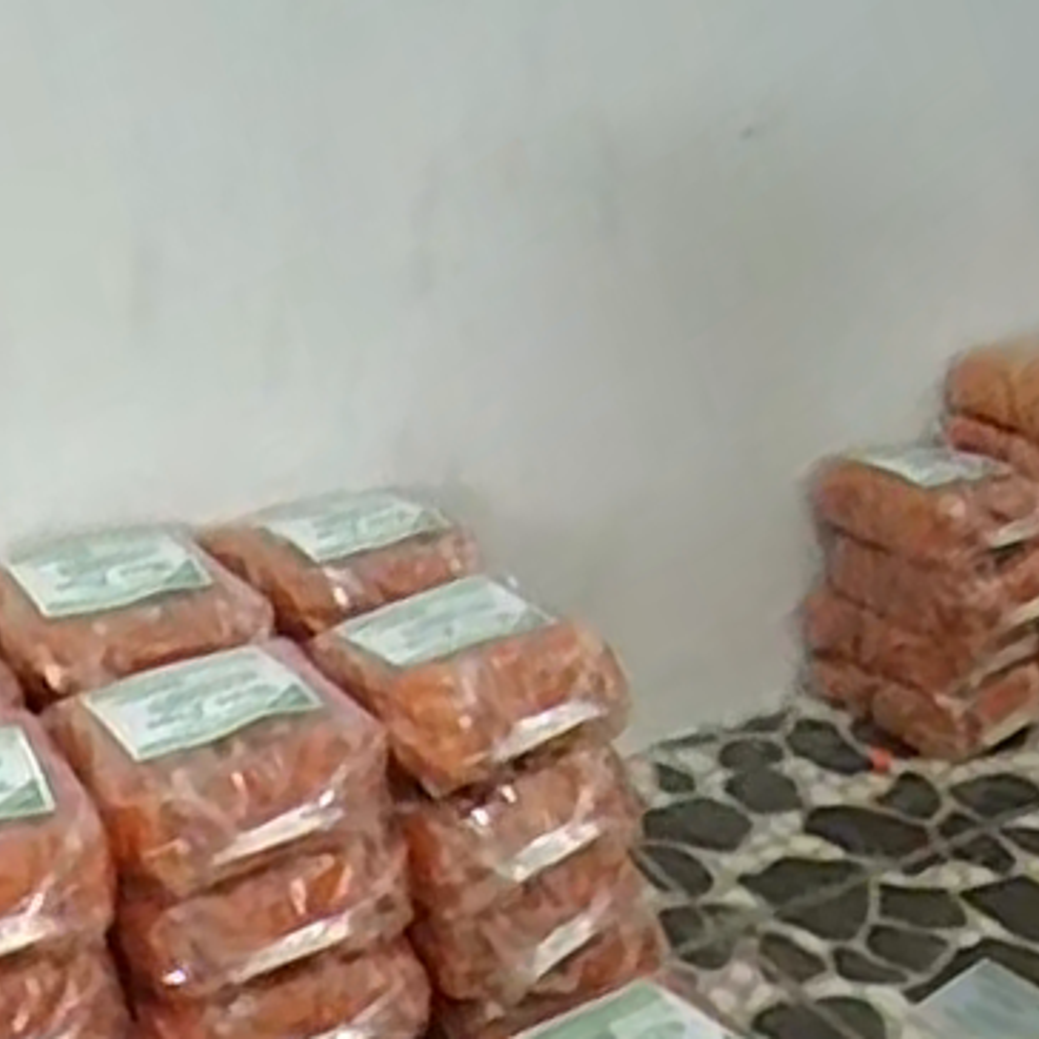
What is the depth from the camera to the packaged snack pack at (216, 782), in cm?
82.9
